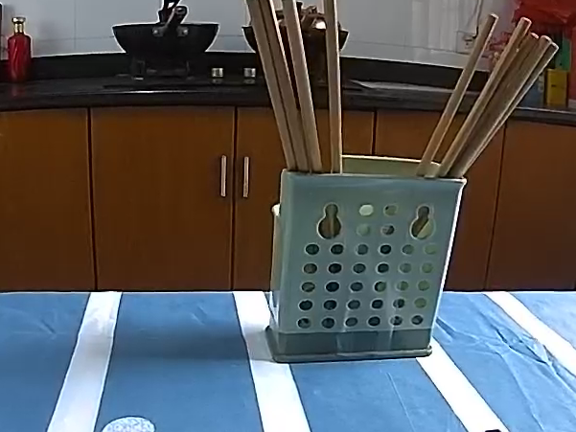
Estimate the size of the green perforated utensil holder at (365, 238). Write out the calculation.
Actual span ≈ 15.4 cm
Edge pixels: (359, 358), (371, 156)
Apparent span = √((371 - 359)² + (358 - 156)²) = 202 px
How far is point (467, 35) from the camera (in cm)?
197.7
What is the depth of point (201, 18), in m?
1.905
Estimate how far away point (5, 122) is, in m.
1.433
